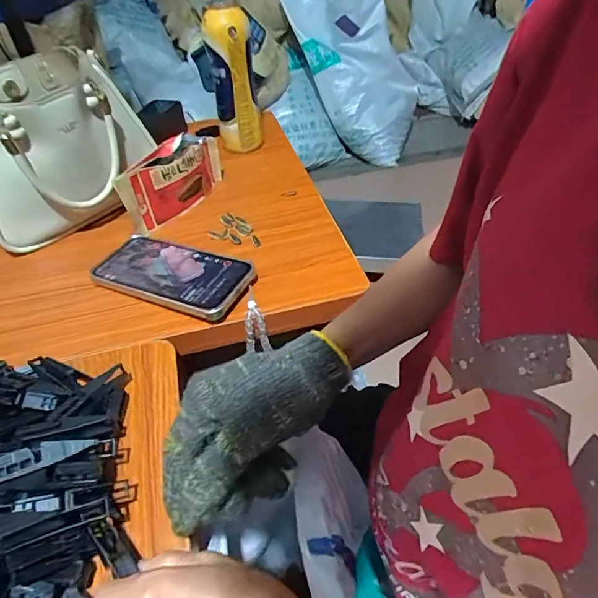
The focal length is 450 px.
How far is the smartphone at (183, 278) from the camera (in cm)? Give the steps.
Edge pixels: (103, 261), (242, 295)
Actual size parallel to the image plane ~ 15.2 cm
Size in pixels = sqrt((242 - 103)**2 + (295 - 261)**2) = 143 px
Distance from the camera = focal length * actual size / size in pixels = 450 * 15.2 / 143 = 47.8 cm
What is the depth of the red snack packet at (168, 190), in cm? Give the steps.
Edge pixels: (126, 209), (218, 145)
Actual size parallel to the image plane ~ 14.0 cm
Size in pixels = sqrt((218 - 126)**2 + (209 - 145)**2) = 112 px
Distance from the camera = focal length * actual size / size in pixels = 450 * 14.0 / 112 = 56.2 cm
